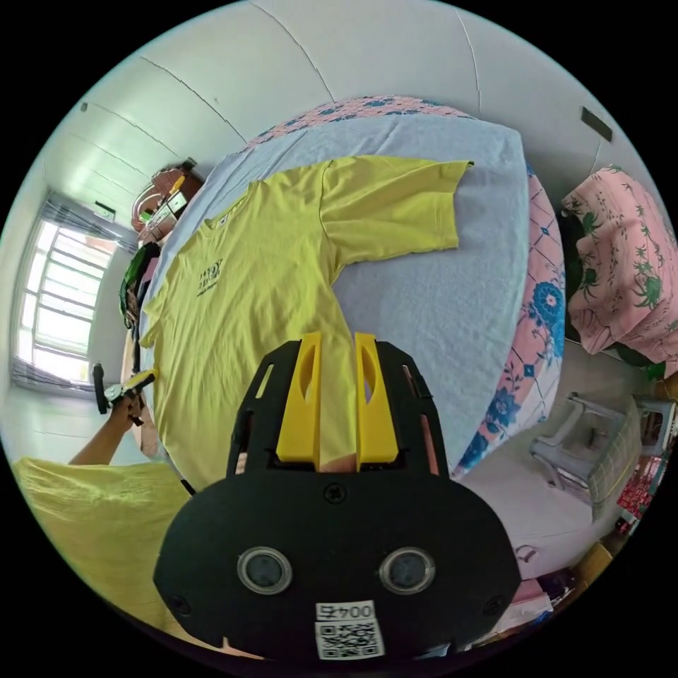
**Question:** Could you figure out which of the surface at x=191, y=235 and the surface at x=415, y=288 is farther away?
**Answer:** surface at x=191, y=235

**Question:** In terms of distance to the camera, which is greater: the surface at x=218, y=402 or the surface at x=389, y=297?
**Answer:** surface at x=218, y=402

**Question:** how far is it the surface at x=191, y=235 to the surface at x=218, y=402
Measure in inches. Digits only.
**Answer:** 25.4

**Question:** Please compare the surface at x=491, y=354 and the surface at x=209, y=232 and say which is nearer to the camera.
**Answer:** surface at x=491, y=354

**Question:** Where along the depth axis is the surface at x=370, y=320, counting from the camera? Measure in inches. Digits only.
**Answer:** 9.6

**Question:** Estimate the real-world distance between the surface at x=370, y=320 and the surface at x=415, y=288. Measure in inches. Digits only.
**Answer:** 2.7

**Question:** Give the 3D distance separating the surface at x=209, y=232 and the surface at x=491, y=354. Measure in inches. Digits only.
**Answer:** 28.7

